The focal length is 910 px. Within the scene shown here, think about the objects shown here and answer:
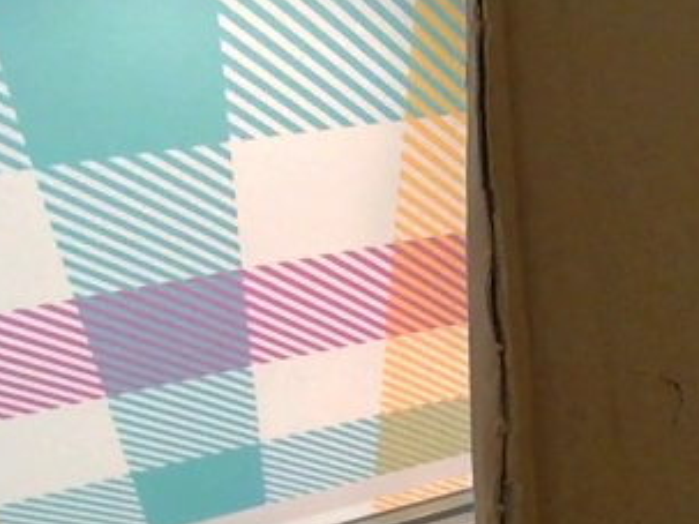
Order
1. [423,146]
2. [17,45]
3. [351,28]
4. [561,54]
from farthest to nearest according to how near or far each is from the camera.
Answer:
[423,146], [351,28], [17,45], [561,54]

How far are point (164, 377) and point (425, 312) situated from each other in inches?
6.52

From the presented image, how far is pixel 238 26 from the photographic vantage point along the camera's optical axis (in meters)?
0.412

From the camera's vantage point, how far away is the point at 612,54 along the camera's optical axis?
0.241m

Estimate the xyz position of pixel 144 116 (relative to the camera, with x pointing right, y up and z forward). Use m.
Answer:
(-0.090, 0.063, 0.432)

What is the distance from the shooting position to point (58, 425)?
1.863 feet

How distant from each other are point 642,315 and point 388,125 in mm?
290

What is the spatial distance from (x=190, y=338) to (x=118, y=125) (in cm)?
15.4

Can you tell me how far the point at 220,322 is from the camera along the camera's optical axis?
543 mm

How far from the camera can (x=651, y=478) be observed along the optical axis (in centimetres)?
17.6

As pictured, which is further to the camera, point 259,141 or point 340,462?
point 340,462

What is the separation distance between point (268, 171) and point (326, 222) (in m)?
0.051

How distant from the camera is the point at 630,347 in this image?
7.58 inches

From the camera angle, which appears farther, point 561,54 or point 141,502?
point 141,502

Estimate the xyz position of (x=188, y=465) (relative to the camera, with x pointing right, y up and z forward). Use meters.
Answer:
(-0.110, -0.141, 0.637)

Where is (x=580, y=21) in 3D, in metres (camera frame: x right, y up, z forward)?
(0.063, 0.065, 0.247)

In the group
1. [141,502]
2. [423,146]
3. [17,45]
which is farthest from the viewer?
[141,502]

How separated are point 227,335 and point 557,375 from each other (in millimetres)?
382

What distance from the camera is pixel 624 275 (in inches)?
7.98

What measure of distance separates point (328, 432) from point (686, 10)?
467 millimetres

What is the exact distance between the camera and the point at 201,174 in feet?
1.520

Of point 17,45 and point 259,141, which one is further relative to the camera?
point 259,141

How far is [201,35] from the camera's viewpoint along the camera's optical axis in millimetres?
411
